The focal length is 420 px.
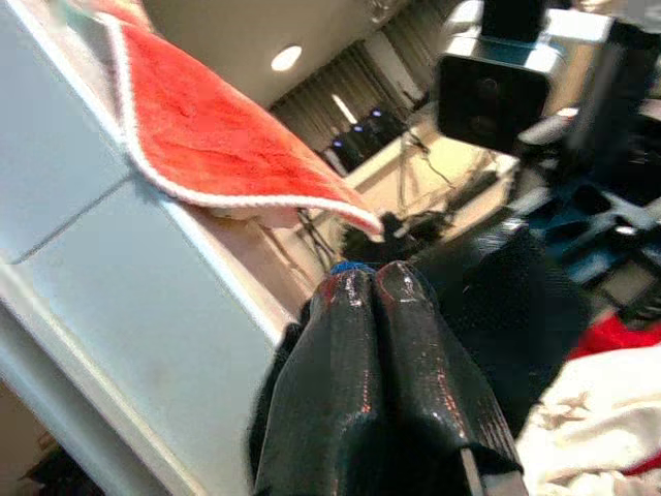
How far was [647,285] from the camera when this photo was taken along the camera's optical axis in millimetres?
109

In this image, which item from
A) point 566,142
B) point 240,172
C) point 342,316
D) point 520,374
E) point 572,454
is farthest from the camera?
point 240,172

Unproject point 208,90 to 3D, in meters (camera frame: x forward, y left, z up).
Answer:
(0.373, 0.113, 0.146)

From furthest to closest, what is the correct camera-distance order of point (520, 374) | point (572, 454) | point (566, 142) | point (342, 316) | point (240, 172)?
point (240, 172) > point (572, 454) > point (566, 142) > point (520, 374) > point (342, 316)

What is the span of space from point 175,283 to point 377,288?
27.9 centimetres

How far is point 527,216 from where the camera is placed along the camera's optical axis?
0.382 ft

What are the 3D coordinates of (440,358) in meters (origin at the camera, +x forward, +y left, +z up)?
(0.061, -0.016, -0.015)

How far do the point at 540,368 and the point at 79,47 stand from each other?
40.6cm

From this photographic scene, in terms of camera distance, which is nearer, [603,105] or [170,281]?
[603,105]

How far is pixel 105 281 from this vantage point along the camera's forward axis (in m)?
0.326

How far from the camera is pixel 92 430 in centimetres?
32.1

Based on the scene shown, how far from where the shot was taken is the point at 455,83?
0.157 m

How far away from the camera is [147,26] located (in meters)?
0.392

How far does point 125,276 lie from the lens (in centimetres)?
32.6

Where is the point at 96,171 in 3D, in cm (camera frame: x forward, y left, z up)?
(32.4, 18.5, 6.4)

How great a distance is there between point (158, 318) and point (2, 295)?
0.118m

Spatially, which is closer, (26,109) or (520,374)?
(520,374)

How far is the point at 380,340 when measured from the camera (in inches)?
2.70

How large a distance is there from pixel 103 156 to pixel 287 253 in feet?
1.004

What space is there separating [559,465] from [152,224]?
0.341 meters

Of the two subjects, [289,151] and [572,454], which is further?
[289,151]

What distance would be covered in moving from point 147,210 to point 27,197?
3.70 inches

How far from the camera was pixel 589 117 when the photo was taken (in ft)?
0.373
